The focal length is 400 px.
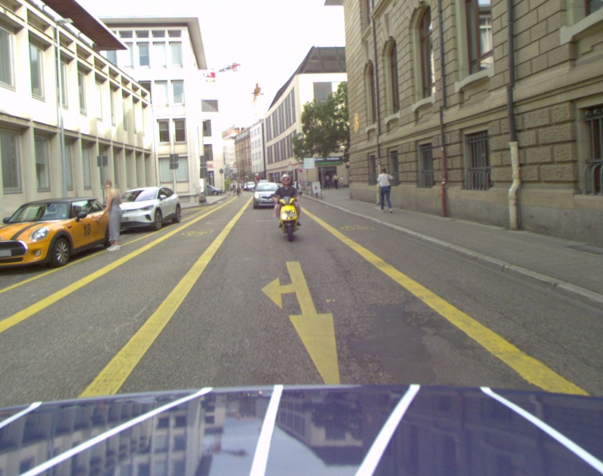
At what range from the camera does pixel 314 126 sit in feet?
167

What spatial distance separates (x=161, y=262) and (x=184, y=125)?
26.5m

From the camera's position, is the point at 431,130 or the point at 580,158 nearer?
the point at 580,158

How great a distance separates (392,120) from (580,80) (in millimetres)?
10646

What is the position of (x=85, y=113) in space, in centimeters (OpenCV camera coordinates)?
(-1097, -627, 1913)

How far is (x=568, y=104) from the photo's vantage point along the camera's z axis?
7.67 m

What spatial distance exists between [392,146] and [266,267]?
12113 mm

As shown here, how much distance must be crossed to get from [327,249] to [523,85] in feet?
19.0

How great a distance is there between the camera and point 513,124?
9163mm

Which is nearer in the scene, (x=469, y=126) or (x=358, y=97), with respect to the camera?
(x=469, y=126)

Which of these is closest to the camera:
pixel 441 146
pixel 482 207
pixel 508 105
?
pixel 508 105

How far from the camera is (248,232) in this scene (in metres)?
13.3

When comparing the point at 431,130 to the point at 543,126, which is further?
the point at 431,130

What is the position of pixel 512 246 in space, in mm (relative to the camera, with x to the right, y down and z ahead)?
(4259, 126, 8568)

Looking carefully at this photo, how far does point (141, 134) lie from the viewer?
27.1m

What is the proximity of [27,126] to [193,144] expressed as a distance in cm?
1898

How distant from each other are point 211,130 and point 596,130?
61837 mm

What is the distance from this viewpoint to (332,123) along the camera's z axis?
4777cm

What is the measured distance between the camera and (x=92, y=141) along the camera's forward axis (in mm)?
19099

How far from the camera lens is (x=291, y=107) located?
67394 mm

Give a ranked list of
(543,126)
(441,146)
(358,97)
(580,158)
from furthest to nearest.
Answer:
(358,97), (441,146), (543,126), (580,158)

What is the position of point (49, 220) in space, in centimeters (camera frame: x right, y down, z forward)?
(-657, -47, 1015)

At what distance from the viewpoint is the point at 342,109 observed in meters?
49.6
